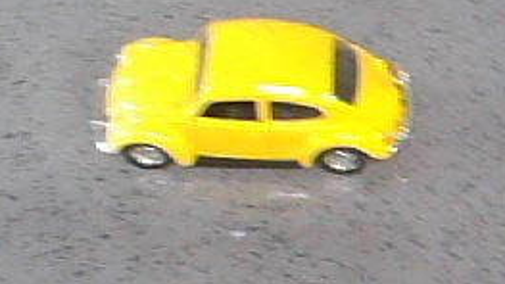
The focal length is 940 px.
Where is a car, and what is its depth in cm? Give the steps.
Pixel: (260, 89)
Opposite edges: (105, 90), (410, 99)
Size in the image = √((410 − 105)² + (99 − 90)²) = 305 px
Physical size ≈ 10.6 cm
Distance from the camera = focal length × physical size ÷ size in the image = 940 × 10.6 ÷ 305 = 32.7 cm
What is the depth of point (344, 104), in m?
0.314
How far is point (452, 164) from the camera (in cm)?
33.6
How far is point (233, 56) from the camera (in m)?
0.313
